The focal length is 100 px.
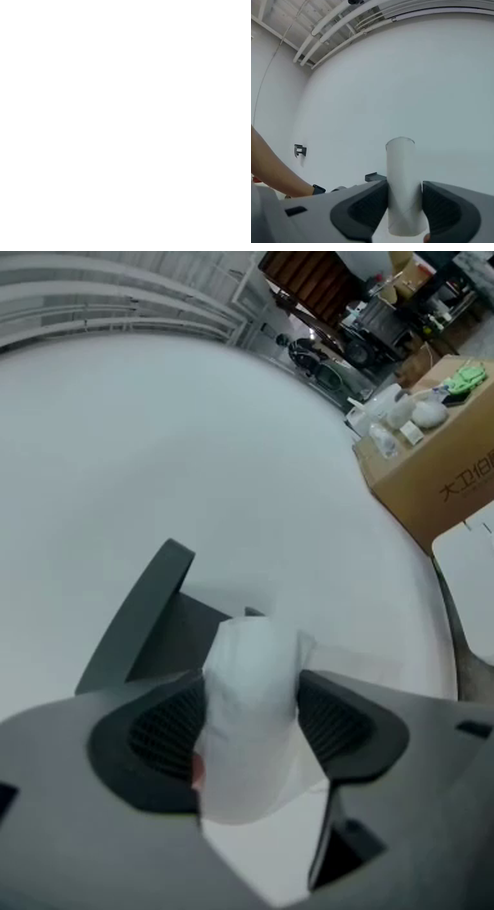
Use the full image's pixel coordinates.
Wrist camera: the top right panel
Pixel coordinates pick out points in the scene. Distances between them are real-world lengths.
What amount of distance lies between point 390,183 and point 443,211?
6.3 cm

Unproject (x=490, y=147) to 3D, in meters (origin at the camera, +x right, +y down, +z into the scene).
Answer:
(0.414, 0.087, 0.171)

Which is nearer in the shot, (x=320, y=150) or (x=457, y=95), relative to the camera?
(x=457, y=95)

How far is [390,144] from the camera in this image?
11.7 centimetres

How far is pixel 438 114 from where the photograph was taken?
0.34m

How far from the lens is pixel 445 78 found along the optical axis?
14.21 inches

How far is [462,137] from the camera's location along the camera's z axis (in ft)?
0.83

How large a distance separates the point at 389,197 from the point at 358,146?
1.548 feet

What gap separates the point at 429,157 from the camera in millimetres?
311

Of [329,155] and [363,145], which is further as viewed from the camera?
[329,155]

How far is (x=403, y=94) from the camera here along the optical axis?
1.553 feet

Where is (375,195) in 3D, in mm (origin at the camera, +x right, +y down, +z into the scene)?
(-1, 70, 80)

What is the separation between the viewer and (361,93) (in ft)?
2.21

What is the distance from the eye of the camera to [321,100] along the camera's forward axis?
1.06 m

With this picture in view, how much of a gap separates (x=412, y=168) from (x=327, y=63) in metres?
1.90

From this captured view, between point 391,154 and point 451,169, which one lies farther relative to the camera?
point 451,169

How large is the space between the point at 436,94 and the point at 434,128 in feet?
0.54

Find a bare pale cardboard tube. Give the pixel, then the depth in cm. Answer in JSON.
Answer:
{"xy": [401, 176], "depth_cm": 9.2}
